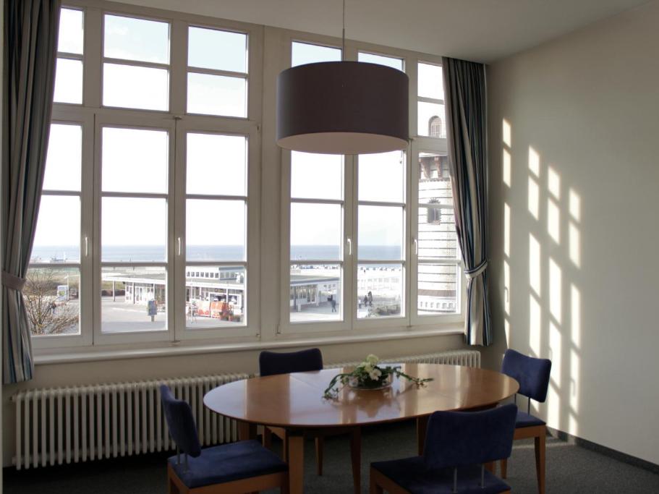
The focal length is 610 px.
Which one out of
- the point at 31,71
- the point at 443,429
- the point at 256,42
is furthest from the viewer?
the point at 256,42

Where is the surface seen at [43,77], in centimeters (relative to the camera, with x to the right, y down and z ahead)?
(-199, -118, 426)

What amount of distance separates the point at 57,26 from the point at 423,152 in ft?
10.7

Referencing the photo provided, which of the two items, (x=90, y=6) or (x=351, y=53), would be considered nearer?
(x=90, y=6)

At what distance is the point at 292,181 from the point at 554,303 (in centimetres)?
247

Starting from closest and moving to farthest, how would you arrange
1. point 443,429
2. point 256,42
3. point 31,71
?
point 443,429 → point 31,71 → point 256,42

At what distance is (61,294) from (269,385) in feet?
6.20

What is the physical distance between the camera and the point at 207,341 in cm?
490

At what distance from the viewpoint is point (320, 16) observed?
184 inches

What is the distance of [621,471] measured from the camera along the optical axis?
170 inches

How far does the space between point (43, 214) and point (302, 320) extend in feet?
7.17

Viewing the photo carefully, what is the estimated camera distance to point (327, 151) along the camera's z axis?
3.68 metres

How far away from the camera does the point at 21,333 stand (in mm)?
4118

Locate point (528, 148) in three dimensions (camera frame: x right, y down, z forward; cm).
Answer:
(178, -88, 542)

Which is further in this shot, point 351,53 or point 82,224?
point 351,53

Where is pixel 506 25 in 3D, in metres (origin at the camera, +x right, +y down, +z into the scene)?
(1.42, -1.77, 4.84)

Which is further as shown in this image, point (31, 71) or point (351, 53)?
point (351, 53)

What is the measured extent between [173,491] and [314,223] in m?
2.67

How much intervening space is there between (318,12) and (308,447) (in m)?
3.36

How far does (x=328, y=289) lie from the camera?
540 cm

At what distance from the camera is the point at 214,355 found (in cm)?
481

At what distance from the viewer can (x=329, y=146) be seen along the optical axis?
364 cm

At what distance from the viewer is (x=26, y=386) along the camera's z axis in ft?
14.0
